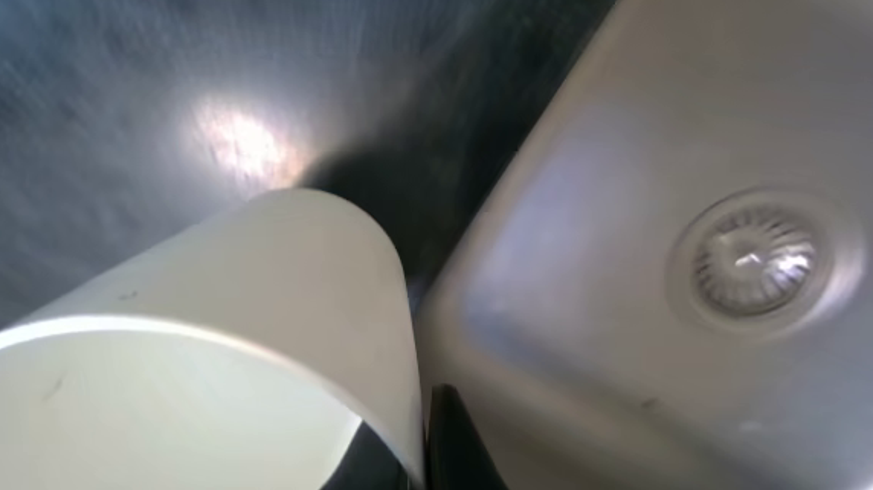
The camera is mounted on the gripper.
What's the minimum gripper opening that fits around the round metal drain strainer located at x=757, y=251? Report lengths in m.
0.035 meters.
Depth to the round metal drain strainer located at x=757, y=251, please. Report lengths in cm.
14.9 centimeters.
